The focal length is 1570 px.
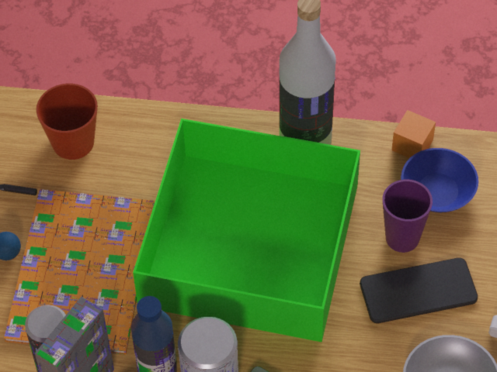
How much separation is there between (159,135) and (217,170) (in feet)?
0.350

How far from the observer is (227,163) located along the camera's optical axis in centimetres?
224.2

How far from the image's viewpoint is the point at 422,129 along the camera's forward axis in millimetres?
2220

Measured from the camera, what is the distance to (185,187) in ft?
7.285

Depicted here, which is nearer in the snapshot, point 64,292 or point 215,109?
point 64,292

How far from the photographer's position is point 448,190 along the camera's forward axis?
2.210 metres

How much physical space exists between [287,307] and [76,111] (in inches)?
18.15

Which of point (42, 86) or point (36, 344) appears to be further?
point (42, 86)

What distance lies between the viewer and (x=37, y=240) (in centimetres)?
216.7

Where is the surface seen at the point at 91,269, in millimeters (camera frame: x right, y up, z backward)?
(-214, -114, -2140)

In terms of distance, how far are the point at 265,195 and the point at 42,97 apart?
34.3cm

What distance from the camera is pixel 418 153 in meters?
2.213

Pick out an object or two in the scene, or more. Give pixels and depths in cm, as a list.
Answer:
- book (81, 260): 214.8 cm
- box (78, 342): 191.0 cm

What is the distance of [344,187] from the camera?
7.271ft

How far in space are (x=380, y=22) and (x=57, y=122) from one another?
1.413 m

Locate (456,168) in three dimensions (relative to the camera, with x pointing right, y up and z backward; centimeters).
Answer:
(29.3, 2.5, -221.9)

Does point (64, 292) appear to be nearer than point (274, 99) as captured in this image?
Yes

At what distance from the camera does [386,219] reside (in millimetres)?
2107
